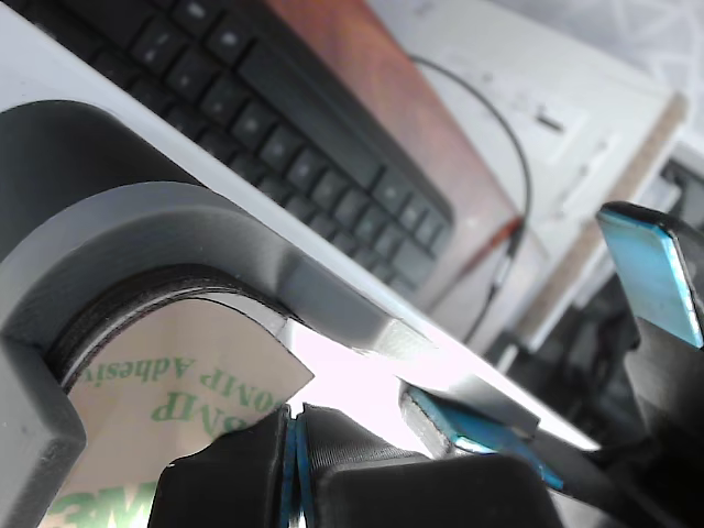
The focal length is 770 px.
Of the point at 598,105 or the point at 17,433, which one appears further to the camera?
the point at 598,105

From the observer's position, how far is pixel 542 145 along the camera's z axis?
70.09 inches

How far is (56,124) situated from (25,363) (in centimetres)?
5.5

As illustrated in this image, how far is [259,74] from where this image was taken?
502 millimetres

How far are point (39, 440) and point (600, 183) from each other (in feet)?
5.91

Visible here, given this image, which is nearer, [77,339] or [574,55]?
[77,339]

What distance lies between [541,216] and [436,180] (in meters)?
1.03

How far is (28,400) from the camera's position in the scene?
80 millimetres

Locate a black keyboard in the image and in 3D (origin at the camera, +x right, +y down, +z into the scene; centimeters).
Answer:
(276, 121), at (-6.3, -11.5, 53.5)

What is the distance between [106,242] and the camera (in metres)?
0.10

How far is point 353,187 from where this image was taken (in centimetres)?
63.4

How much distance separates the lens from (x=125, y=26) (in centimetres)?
40.6

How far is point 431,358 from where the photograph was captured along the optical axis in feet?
0.41

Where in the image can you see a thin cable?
(526, 188)

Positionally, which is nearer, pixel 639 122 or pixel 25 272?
pixel 25 272

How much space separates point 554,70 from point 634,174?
352 mm

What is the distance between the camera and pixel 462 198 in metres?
0.78

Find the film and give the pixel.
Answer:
[165,407]

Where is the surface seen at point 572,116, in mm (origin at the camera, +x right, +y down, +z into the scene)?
(531, -421, 1827)

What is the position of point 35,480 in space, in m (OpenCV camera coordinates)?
(-0.038, 0.023, 0.078)
